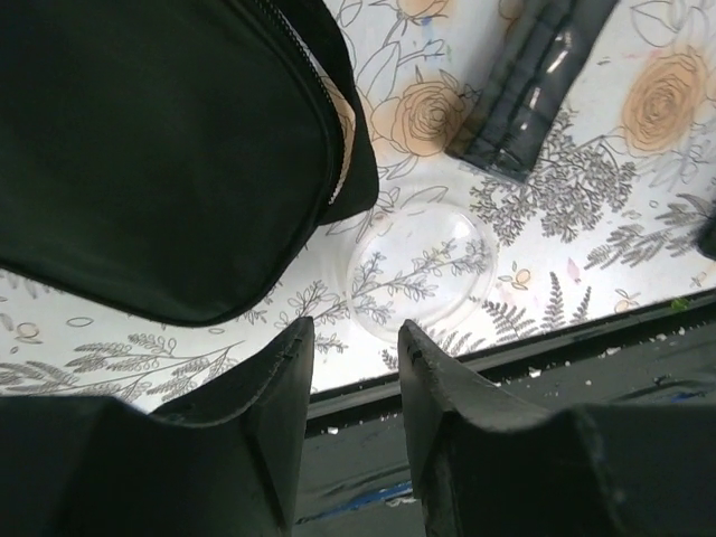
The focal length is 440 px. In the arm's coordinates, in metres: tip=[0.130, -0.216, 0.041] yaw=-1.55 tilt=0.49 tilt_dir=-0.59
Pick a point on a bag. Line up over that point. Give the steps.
Bag: at (177, 148)
Where the gripper would land: (332, 285)
Offset right in the picture ≈ -0.048 m
Offset up in the picture ≈ 0.060 m
Picture right, in the arm's axes = (cos(yaw), sin(yaw)) = (cos(-1.55), sin(-1.55)) = (0.021, -1.000)
Picture up, in the arm's axes = (-sin(yaw), cos(yaw)) = (1.000, 0.021)
Move = offset right * picture right + offset up * picture up = -0.048 * (0.021, -1.000) + 0.060 * (1.000, 0.021) = (0.059, 0.049) m
Target = tip + move = (0.130, -0.216) + (0.059, 0.049) = (0.189, -0.167) m
Length of the move = sqrt(0.059^2 + 0.049^2) = 0.077 m
Lined up before the move (within 0.02 m)? 0.077 >= 0.02, so no
